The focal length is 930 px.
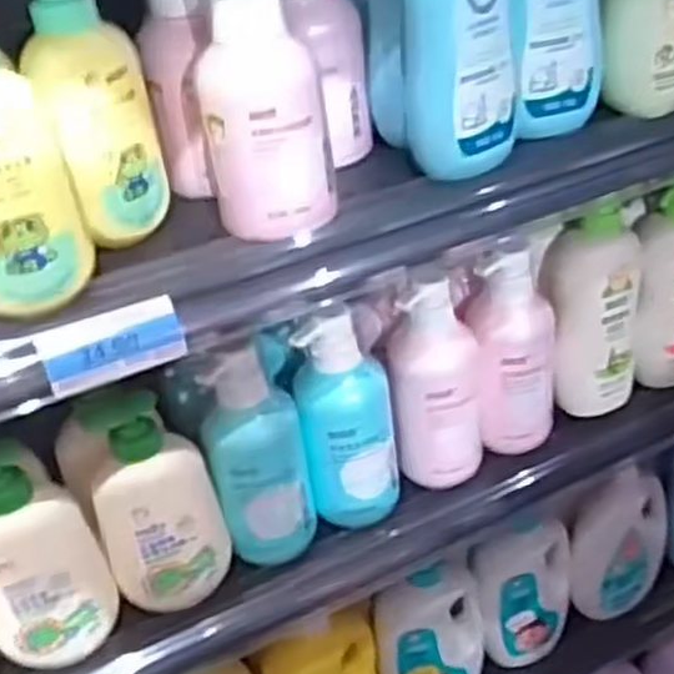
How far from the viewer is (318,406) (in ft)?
2.437

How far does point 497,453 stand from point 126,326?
40.7 centimetres

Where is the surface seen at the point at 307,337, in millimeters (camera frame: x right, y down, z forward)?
(-21, 1, 713)

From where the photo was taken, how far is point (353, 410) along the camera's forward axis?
29.09 inches

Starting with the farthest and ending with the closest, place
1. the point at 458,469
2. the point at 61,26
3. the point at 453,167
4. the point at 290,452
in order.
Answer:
the point at 458,469, the point at 290,452, the point at 453,167, the point at 61,26

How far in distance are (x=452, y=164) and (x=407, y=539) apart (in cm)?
39.2

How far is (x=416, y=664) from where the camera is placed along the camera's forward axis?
95.8cm

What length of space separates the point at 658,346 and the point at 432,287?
0.268 meters

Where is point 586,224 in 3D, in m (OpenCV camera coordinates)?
(0.215, -0.097, 0.792)

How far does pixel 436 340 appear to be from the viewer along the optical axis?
74.4 cm

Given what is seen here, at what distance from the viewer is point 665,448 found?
1.001 metres

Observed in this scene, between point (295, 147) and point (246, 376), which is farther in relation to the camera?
point (246, 376)

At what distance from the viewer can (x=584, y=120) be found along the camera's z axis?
707 millimetres

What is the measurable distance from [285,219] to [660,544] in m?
0.709

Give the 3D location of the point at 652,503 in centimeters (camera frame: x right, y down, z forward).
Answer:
(36.6, 19.3, 104.8)

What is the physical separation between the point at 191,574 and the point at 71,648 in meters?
0.099

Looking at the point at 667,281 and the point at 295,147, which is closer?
the point at 295,147

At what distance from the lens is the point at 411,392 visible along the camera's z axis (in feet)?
2.549

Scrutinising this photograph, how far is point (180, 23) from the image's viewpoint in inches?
24.45

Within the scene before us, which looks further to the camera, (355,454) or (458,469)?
(458,469)

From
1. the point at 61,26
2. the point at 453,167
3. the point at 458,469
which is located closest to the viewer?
the point at 61,26

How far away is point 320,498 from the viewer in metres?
0.784

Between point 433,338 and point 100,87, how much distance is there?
1.020 feet
